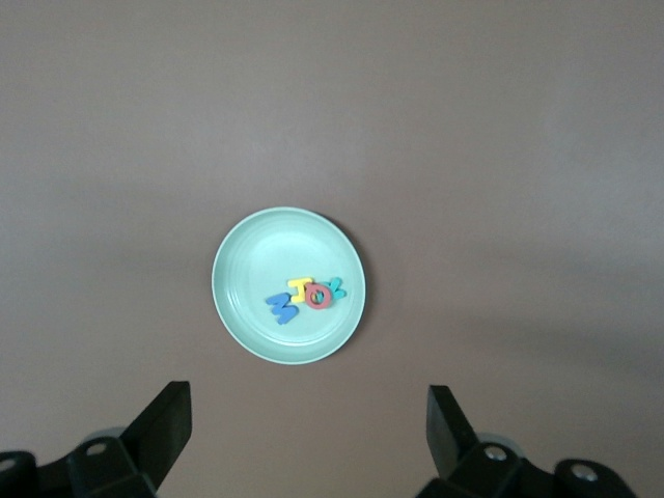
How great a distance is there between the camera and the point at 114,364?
0.594 metres

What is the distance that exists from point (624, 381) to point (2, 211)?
87.2 centimetres

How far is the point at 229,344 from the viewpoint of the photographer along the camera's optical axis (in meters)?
0.556

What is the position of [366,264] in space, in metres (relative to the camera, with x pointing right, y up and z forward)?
(0.040, -0.013, 0.507)

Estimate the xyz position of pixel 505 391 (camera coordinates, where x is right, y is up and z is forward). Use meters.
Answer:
(0.211, -0.171, 0.495)

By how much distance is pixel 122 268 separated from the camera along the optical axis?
57.1cm

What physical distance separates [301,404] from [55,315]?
15.60 inches

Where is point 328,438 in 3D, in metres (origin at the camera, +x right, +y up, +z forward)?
(-0.009, -0.252, 0.545)

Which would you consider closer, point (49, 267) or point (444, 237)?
point (444, 237)

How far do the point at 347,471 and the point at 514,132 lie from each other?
1.589 feet

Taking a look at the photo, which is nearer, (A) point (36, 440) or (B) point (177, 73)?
(B) point (177, 73)

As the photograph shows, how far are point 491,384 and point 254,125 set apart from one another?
44.1 centimetres

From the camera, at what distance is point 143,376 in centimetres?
58.7

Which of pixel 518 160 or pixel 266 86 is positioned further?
pixel 266 86

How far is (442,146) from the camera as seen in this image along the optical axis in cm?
47.4

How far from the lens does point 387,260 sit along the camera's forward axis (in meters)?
0.502

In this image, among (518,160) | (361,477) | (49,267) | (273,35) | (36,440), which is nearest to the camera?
(518,160)

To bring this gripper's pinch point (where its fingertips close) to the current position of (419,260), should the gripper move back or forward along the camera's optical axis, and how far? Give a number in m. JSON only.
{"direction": "forward", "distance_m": 0.330}

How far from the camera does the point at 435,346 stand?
0.503 m

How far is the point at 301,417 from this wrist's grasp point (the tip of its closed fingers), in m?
0.420

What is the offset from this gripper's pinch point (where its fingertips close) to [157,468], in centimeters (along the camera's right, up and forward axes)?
(-4.4, -0.4, -4.2)

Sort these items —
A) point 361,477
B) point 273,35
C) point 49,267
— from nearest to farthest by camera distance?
point 273,35 → point 361,477 → point 49,267

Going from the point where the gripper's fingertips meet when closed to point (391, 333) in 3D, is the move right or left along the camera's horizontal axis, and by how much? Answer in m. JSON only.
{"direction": "right", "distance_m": 0.082}

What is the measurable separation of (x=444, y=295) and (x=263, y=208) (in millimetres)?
255

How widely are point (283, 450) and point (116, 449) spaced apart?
1.669 ft

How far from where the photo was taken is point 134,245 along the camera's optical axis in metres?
0.563

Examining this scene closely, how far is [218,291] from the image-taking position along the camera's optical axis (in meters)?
0.524
